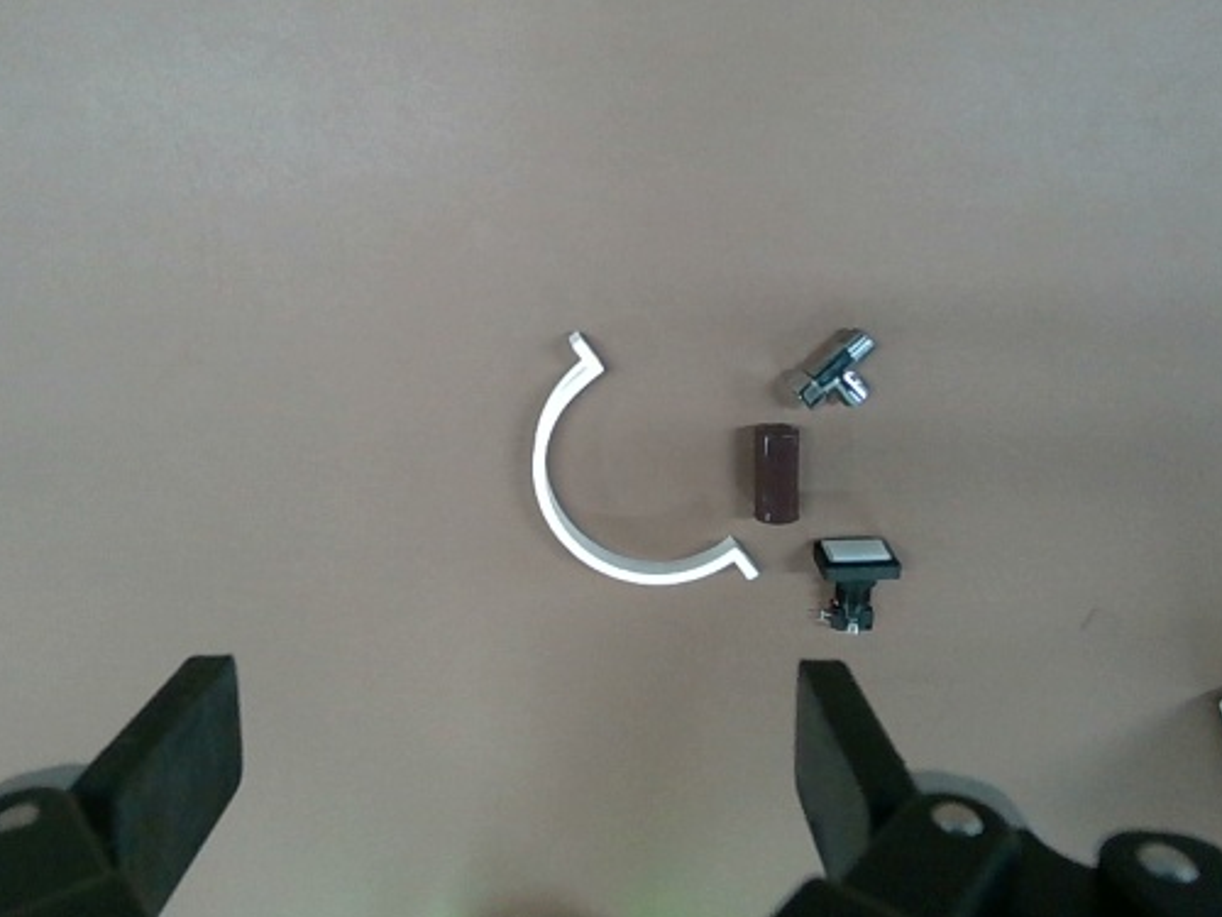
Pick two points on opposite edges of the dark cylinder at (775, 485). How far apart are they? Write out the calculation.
Actual size ~ 6.6 cm
Edge pixels: (775, 424), (775, 524)
Size in pixels = 524 - 424 = 100 px
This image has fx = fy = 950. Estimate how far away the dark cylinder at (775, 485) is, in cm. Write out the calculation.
Depth = focal length * actual size / size in pixels = 950 * 6.6 / 100 = 62.7 cm
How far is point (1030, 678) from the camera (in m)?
0.663
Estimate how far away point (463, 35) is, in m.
0.584
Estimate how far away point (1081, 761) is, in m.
0.675
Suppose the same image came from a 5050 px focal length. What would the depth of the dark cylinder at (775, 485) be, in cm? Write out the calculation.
Depth = focal length * actual size / size in pixels = 5050 * 6.6 / 100 = 333.3 cm
